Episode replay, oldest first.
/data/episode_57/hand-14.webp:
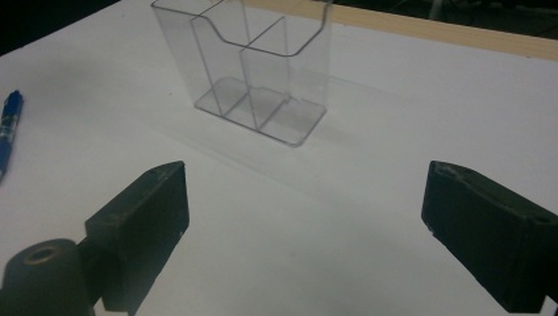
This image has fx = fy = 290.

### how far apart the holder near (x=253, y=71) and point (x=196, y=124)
9.9cm

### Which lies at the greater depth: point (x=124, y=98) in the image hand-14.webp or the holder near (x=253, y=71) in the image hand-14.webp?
point (x=124, y=98) in the image hand-14.webp

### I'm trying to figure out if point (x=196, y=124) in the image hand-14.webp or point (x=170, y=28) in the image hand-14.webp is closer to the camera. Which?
point (x=170, y=28) in the image hand-14.webp

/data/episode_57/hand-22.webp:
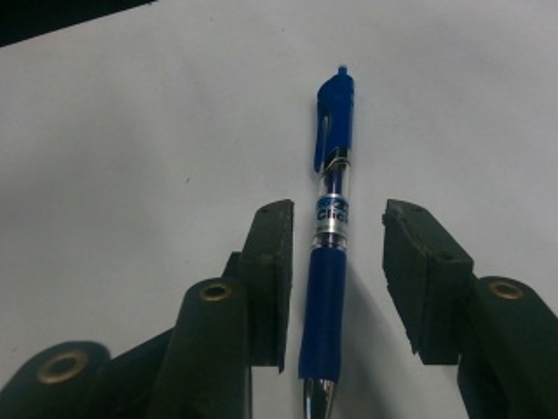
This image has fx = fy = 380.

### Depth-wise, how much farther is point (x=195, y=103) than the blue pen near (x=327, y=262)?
8.5cm

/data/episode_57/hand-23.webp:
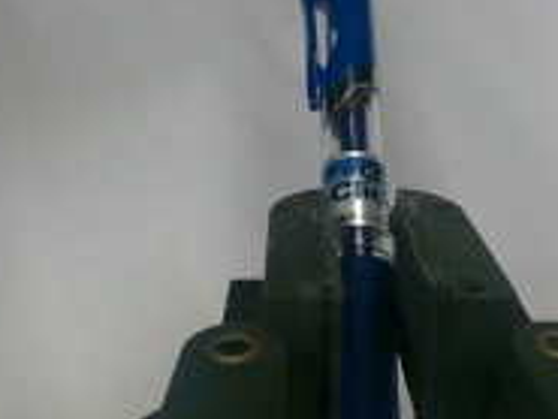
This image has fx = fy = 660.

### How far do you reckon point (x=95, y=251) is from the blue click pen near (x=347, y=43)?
8.5cm

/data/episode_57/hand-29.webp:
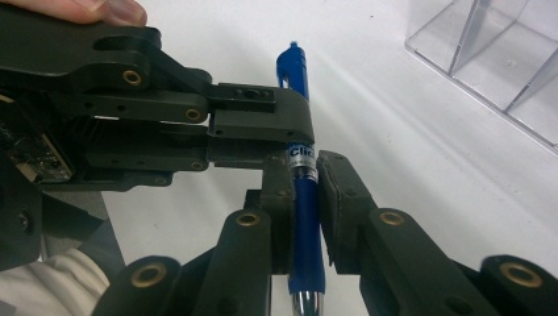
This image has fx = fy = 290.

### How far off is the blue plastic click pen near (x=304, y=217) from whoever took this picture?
8.7cm

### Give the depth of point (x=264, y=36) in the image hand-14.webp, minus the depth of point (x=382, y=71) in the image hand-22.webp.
3.5cm

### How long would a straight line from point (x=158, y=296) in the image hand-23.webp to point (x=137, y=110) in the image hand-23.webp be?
6.0cm

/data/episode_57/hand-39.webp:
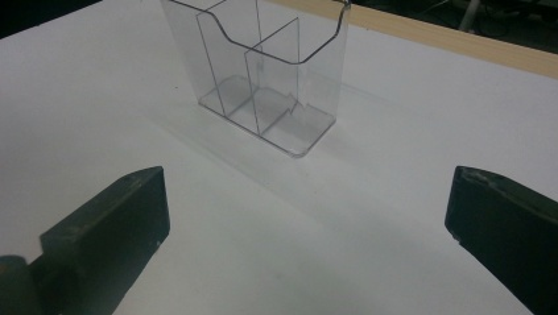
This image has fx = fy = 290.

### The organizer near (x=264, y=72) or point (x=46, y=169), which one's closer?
the organizer near (x=264, y=72)

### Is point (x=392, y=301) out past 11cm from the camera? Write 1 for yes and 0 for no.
1

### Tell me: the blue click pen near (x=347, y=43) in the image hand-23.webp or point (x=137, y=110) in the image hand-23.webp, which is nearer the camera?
the blue click pen near (x=347, y=43) in the image hand-23.webp

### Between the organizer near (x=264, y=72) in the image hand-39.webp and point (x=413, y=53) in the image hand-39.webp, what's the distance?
21.1cm

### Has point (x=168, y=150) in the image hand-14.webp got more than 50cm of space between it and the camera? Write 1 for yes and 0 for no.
0

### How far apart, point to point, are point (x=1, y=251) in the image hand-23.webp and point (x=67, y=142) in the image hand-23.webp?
3.5cm

